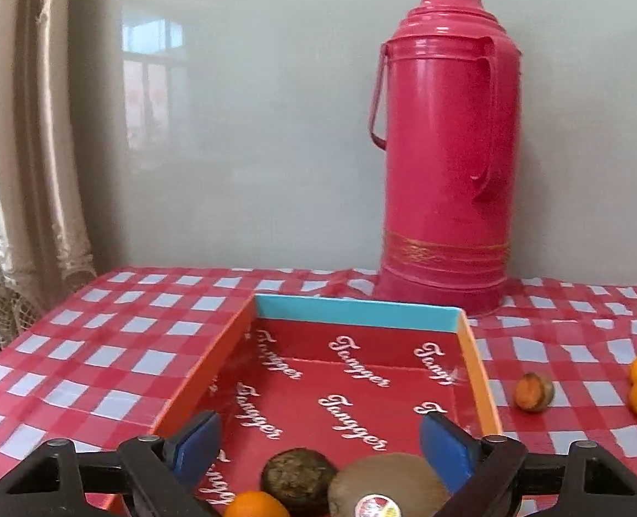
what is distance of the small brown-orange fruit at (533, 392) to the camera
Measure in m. 0.25 metres.
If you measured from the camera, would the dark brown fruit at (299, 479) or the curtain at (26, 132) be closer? Should be the dark brown fruit.
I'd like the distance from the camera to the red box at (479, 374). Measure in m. The depth is 0.22 metres.
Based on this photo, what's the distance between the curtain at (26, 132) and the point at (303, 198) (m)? Looks like 0.43 metres.
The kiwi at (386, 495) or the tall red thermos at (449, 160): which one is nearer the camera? The kiwi is the nearer one.
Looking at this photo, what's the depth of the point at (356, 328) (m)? Somewhere near 0.31 metres.
